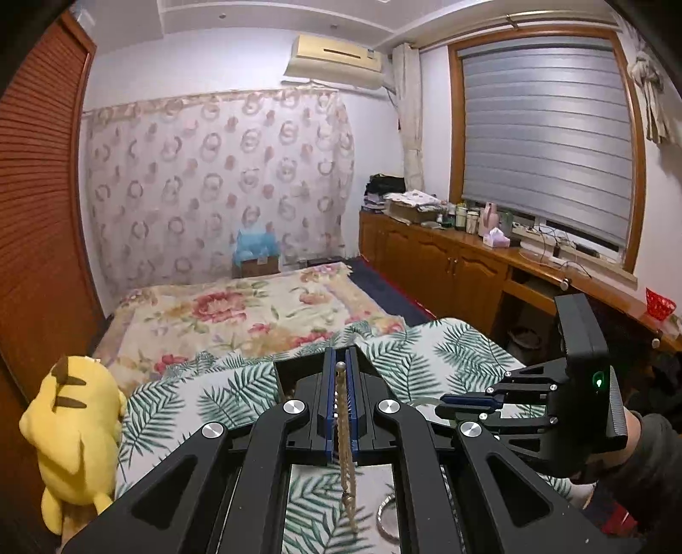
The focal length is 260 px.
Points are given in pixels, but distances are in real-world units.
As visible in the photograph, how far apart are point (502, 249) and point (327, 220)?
1463 millimetres

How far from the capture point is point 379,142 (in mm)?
2168

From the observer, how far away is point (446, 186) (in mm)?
1908

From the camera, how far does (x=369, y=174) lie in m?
2.265

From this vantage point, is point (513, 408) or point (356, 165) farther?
point (356, 165)

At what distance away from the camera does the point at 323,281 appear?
142.7 centimetres

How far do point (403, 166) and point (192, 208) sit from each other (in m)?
1.885

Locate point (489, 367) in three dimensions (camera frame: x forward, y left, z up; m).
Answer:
(0.409, -0.273, -0.141)

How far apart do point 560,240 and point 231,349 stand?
5.885ft

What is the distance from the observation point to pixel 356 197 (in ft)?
7.592

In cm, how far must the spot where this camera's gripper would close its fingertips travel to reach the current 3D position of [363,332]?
71.8

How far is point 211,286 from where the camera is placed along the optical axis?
131.2 centimetres

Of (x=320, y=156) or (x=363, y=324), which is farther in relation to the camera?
(x=320, y=156)

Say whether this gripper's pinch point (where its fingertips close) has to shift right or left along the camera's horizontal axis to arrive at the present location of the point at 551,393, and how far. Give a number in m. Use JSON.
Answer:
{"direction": "right", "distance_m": 0.181}

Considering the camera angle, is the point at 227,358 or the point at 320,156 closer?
the point at 227,358

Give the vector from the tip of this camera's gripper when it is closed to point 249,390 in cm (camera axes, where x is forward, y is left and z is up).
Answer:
(22.9, 13.7, -11.8)

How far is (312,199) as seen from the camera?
6.968 feet

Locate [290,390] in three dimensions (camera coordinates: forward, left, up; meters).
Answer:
(0.354, 0.073, -0.145)

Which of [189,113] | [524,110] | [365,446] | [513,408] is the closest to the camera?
[365,446]

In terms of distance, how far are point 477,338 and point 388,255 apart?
1.674 meters

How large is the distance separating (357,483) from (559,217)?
1.792 m

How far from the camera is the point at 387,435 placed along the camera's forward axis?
7.0 centimetres

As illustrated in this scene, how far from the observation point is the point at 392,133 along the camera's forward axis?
2.171 metres

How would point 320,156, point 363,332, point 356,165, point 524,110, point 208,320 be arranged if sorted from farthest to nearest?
point 356,165 → point 320,156 → point 524,110 → point 208,320 → point 363,332

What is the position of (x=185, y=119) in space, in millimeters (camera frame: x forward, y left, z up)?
(1399, 1169, 1287)

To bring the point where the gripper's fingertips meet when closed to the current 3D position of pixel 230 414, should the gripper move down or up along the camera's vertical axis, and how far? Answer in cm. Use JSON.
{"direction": "down", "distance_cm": 13.9}

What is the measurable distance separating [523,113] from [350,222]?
5.885 feet
